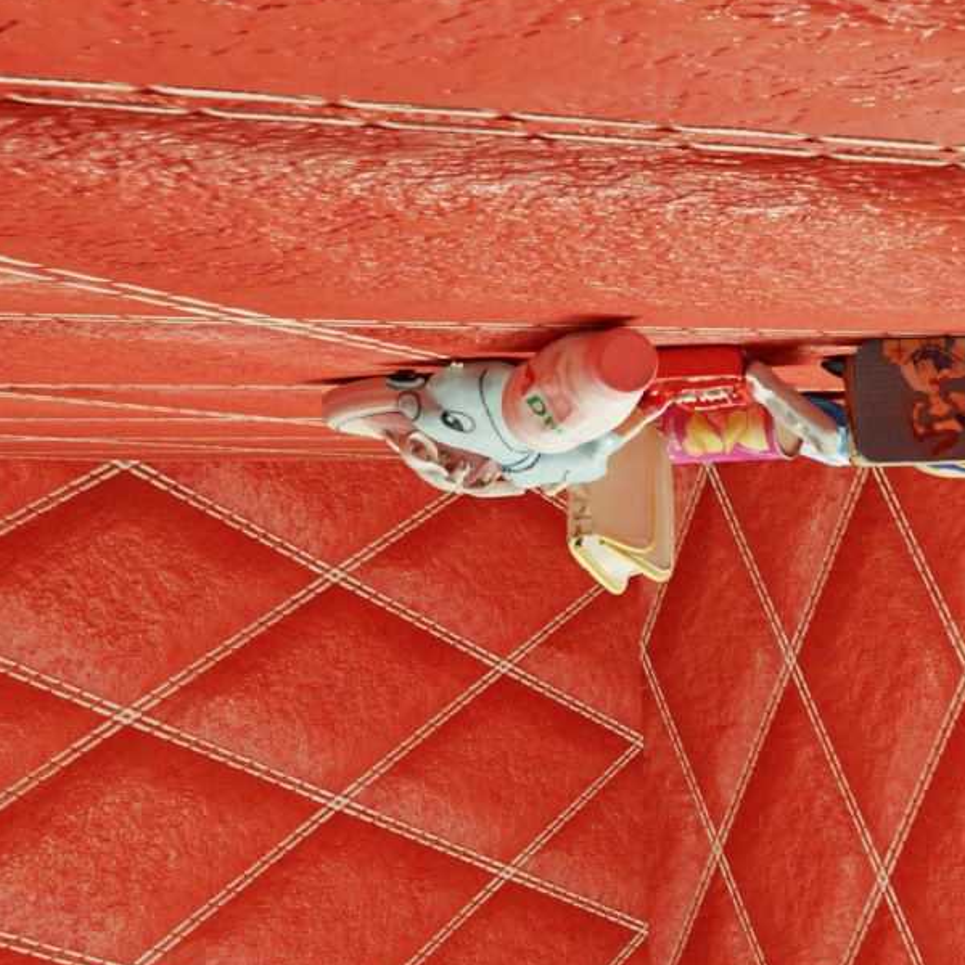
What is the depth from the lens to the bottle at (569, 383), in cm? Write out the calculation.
Opposite edges: (504, 423), (657, 350)
Real span parallel to the image plane ~ 10.7 cm
Apparent span = sqrt((657 - 504)**2 + (423 - 350)**2) = 170 px
Focal length ~ 1480 px
Distance from the camera = focal length * real span / apparent span = 1480 * 10.7 / 170 = 93.2 cm
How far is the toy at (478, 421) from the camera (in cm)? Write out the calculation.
Opposite edges: (418, 377), (599, 479)
Real span parallel to the image plane ~ 15.5 cm
Apparent span = sqrt((599 - 418)**2 + (479 - 377)**2) = 208 px
Distance from the camera = focal length * real span / apparent span = 1480 * 15.5 / 208 = 110.3 cm
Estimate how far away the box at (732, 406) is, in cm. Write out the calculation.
Opposite edges: (641, 409), (827, 411)
Real span parallel to the image plane ~ 13.8 cm
Apparent span = sqrt((827 - 641)**2 + (411 - 409)**2) = 186 px
Distance from the camera = focal length * real span / apparent span = 1480 * 13.8 / 186 = 109.8 cm
